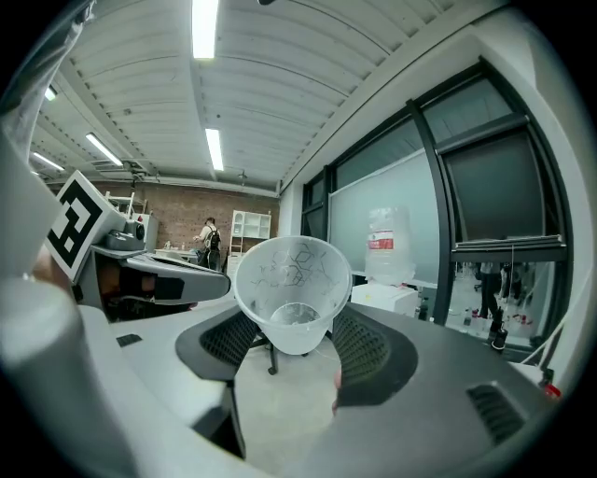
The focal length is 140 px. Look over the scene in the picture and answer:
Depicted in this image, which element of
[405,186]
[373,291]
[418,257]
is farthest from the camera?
[405,186]

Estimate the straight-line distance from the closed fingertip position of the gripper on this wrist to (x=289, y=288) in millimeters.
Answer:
14

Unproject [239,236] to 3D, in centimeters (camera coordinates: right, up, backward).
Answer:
(-147.7, -2.8, -350.2)

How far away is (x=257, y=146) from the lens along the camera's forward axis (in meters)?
2.374

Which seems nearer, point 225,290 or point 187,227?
point 225,290

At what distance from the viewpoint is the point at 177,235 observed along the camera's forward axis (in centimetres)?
303.3

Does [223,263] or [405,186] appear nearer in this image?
[405,186]

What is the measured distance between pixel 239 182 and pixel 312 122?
2694 millimetres

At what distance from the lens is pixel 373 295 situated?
0.667 m

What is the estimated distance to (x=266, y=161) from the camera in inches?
115.15

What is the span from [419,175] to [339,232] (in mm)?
1324

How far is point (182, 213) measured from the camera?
10.203 ft

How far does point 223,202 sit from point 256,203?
36.81 inches

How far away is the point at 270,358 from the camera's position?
3.517 ft

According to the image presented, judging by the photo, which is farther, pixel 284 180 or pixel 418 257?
pixel 284 180

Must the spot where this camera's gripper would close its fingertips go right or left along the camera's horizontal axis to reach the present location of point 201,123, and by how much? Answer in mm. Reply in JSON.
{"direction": "left", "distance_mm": 1387}

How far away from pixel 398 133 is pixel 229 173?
3.659 metres

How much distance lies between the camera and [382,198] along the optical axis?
4.651 ft

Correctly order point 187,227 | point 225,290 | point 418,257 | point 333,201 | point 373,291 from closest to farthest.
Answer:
point 225,290 < point 373,291 < point 418,257 < point 333,201 < point 187,227

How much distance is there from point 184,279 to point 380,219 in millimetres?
861

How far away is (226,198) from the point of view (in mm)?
3589

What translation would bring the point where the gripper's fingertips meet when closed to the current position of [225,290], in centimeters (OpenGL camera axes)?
(-7.1, -0.7, -3.3)

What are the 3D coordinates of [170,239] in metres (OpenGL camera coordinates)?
(-3.273, -0.101, -2.943)

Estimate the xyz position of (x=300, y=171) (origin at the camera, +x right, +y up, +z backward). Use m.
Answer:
(0.095, 1.356, -2.817)

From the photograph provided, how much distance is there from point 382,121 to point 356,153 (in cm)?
64.3

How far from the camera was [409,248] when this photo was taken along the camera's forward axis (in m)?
0.651

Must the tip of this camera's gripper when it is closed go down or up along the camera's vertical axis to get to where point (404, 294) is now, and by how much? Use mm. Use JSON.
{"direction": "down", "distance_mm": 253}
